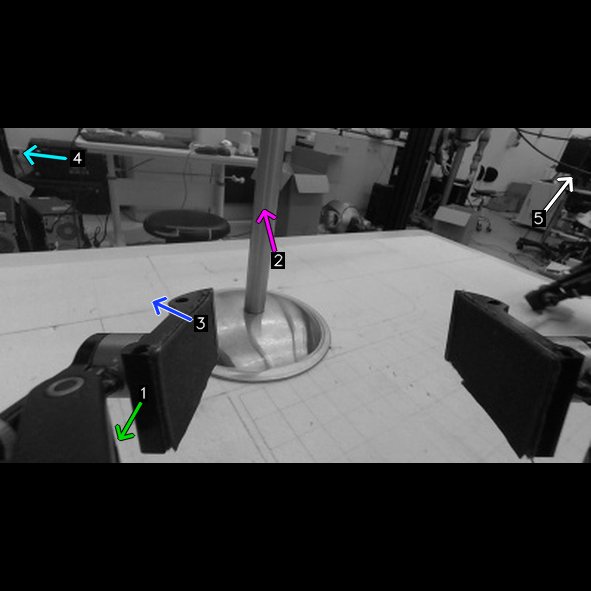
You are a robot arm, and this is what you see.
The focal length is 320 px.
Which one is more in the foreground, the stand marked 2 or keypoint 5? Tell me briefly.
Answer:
That would be the stand marked 2.
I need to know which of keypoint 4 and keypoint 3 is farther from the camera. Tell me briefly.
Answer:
Keypoint 4, it's more distant.
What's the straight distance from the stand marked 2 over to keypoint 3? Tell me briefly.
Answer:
Straight line: 0.153 m.
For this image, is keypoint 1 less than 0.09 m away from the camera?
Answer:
no
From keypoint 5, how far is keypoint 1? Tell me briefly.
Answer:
Best guess: 4.158 m.
